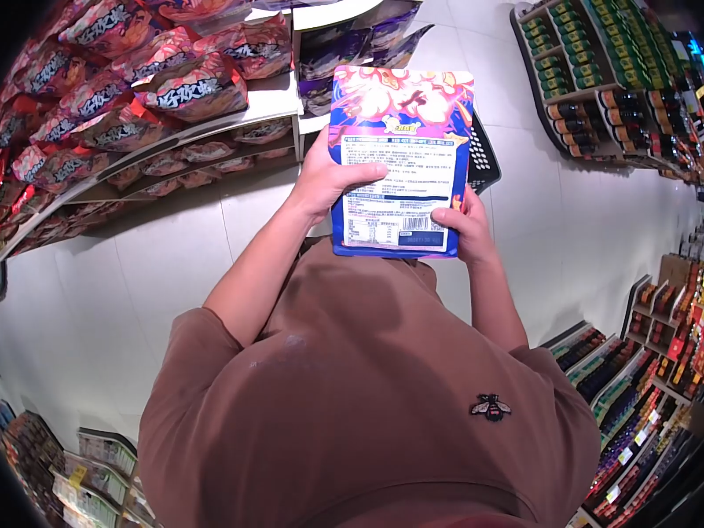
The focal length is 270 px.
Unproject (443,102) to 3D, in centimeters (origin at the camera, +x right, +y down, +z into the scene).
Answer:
(10.1, -18.8, 26.0)

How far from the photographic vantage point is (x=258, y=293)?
34.0 cm

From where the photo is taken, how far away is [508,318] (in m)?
0.371

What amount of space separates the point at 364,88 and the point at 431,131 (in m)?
0.103

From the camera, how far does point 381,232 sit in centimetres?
35.7

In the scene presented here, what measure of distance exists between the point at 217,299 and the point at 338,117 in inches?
11.08

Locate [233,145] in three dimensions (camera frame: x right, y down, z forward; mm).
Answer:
(-371, -368, 725)

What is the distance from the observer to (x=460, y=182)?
31.3 centimetres

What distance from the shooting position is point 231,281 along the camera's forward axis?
1.075 ft

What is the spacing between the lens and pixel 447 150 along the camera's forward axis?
29.0 centimetres

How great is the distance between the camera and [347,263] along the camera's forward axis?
370 millimetres

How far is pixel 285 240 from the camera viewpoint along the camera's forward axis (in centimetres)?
32.4

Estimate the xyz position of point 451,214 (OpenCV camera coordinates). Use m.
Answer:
(0.126, -0.064, 0.324)

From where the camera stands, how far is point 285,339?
0.766 feet

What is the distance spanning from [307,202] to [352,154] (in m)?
0.082

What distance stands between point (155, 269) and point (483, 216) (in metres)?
1.592

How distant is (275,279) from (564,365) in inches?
116.83
